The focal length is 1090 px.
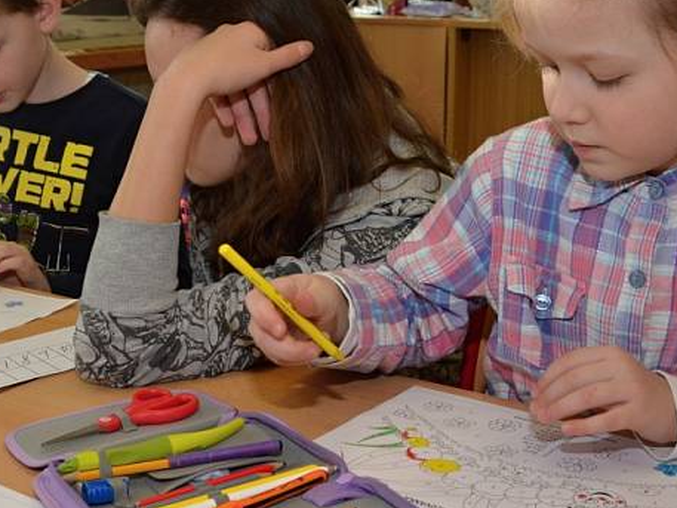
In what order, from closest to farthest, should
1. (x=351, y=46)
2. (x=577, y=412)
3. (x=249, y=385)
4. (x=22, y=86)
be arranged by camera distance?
(x=577, y=412) < (x=249, y=385) < (x=351, y=46) < (x=22, y=86)

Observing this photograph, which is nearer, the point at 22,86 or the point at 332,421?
the point at 332,421

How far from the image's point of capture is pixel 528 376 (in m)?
1.08

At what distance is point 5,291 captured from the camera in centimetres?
132

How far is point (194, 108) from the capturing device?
1078 millimetres

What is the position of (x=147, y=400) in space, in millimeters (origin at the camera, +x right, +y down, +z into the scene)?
(-162, 125, 921)

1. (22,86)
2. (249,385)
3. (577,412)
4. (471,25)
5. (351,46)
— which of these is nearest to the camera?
(577,412)

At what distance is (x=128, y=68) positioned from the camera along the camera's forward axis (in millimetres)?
2874

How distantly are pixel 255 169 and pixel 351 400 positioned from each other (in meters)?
0.37

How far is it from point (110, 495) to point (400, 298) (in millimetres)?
415

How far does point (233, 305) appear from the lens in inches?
41.7

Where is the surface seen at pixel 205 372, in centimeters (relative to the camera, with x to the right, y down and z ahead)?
(-13, 11, 103)

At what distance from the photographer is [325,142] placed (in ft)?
3.93

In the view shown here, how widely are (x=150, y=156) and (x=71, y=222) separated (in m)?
0.60

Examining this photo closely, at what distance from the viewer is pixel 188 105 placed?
3.52ft

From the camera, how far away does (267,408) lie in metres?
0.95

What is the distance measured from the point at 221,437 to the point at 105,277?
0.27 meters

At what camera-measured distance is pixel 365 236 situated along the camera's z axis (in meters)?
1.19

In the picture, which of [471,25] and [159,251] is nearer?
[159,251]

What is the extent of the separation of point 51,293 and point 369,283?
1.66 feet

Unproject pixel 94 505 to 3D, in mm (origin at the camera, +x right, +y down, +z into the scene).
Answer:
(-169, 174, 747)

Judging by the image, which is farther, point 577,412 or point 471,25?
point 471,25

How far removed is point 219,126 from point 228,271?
195 millimetres
